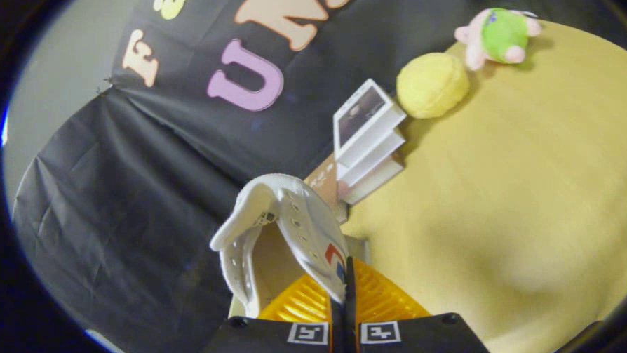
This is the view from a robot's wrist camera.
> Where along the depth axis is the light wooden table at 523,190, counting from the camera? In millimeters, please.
Approximately 198 mm.
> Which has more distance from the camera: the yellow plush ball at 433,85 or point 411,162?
I think point 411,162.
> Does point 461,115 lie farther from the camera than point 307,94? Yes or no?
No.
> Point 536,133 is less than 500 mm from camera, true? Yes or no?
Yes.
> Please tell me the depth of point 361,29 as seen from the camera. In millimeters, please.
Roughly 601 mm.
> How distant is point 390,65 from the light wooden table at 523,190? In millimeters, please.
~671 mm
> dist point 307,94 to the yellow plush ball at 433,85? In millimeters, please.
My estimate is 560 mm.
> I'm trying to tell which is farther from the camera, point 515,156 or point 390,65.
Point 390,65.
